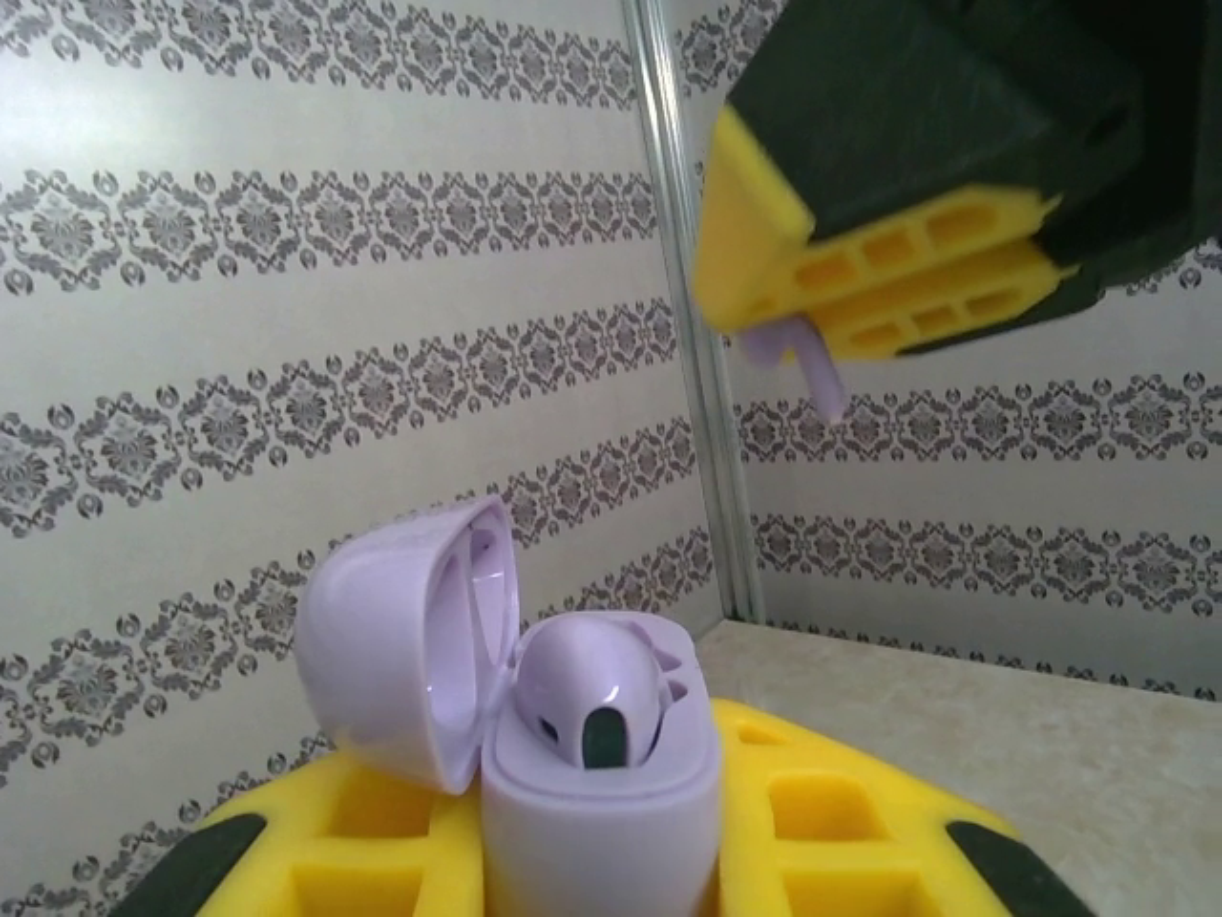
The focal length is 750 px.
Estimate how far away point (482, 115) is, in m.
0.666
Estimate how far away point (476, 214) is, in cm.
66.0
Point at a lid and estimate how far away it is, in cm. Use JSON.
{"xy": [409, 616], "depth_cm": 5.8}
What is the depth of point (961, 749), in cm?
55.9
